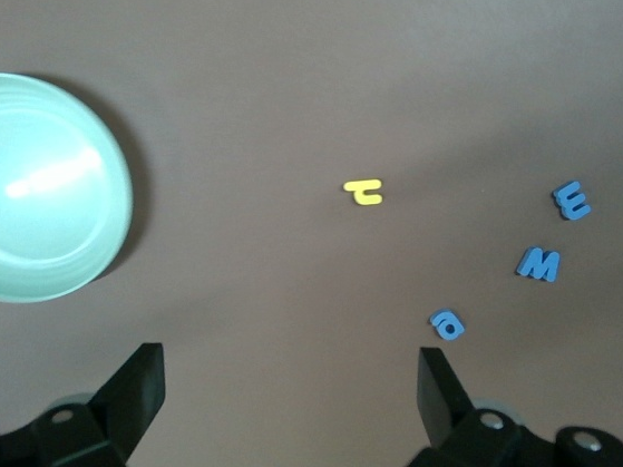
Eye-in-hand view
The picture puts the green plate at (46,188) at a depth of 388 millimetres.
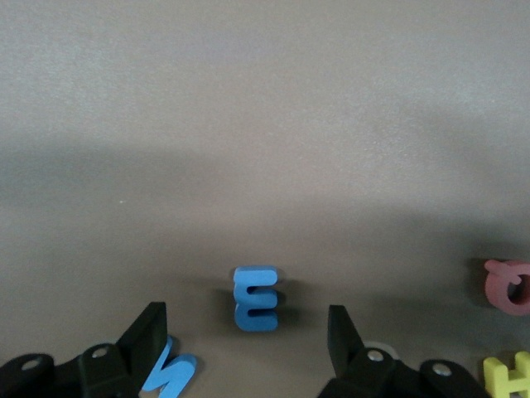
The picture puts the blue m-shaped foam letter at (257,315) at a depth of 180 millimetres.
